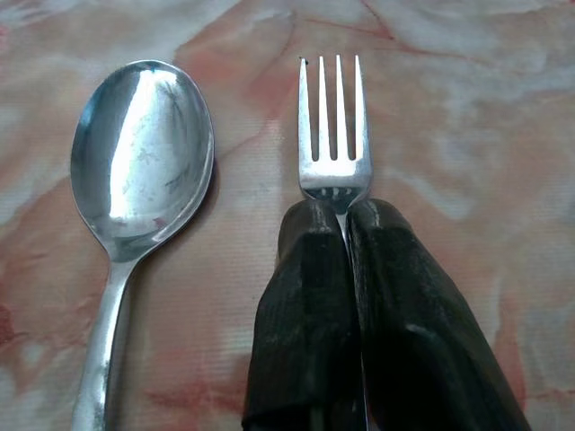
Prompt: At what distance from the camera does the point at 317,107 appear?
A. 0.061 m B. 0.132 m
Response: B.

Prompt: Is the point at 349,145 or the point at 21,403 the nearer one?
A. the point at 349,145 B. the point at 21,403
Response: B.

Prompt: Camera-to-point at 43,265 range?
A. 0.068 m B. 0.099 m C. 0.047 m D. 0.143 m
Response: B.

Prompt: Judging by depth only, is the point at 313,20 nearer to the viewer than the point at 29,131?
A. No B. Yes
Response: A.

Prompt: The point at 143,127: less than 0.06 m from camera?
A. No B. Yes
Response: A.

